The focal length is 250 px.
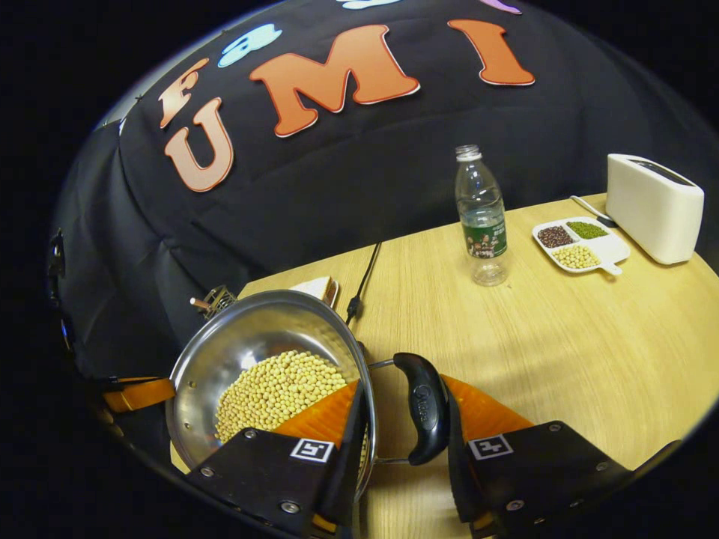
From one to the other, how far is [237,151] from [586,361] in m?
0.83

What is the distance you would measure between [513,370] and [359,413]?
210mm

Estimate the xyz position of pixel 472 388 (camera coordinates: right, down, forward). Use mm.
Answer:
(58, 74, 104)

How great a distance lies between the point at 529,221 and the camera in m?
0.41

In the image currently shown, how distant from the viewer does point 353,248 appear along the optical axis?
26.23 inches

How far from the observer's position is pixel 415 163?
501 millimetres

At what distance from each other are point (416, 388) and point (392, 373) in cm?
17.8

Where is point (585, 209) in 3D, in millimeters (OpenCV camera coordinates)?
(505, -167, 347)

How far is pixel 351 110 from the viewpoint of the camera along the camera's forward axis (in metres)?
0.43

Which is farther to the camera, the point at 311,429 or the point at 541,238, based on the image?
the point at 541,238

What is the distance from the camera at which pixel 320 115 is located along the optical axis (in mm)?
447

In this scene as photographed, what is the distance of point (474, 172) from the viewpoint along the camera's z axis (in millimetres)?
240

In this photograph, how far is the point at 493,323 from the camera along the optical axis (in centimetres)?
27.1

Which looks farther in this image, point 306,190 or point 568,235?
point 306,190

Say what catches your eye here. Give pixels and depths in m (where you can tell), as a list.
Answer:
- white toaster (654, 208)
- pot (255, 330): 0.240 m
- wooden table (591, 359): 0.152 m
- water bottle (481, 217)
- black cable (363, 281)

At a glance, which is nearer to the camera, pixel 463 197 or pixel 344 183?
pixel 463 197

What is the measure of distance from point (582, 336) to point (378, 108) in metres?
0.61

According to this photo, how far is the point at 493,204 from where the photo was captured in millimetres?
252
